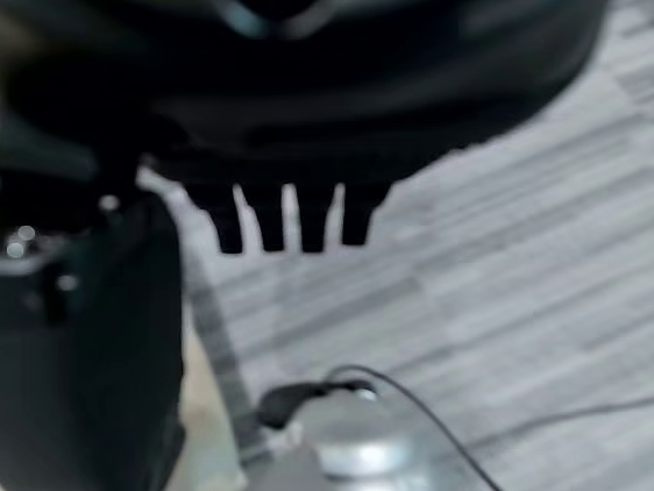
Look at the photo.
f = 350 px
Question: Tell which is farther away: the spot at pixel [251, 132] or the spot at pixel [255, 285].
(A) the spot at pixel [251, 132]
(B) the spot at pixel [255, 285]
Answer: (B) the spot at pixel [255, 285]

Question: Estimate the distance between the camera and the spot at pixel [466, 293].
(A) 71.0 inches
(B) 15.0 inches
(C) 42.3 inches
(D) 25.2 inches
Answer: (D) 25.2 inches

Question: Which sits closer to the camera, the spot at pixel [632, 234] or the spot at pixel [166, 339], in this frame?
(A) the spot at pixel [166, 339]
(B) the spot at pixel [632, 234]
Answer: (A) the spot at pixel [166, 339]

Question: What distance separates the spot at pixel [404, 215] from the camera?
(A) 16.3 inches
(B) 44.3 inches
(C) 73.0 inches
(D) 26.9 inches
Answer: (D) 26.9 inches

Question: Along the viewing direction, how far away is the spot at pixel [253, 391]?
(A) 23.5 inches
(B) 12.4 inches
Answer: (A) 23.5 inches

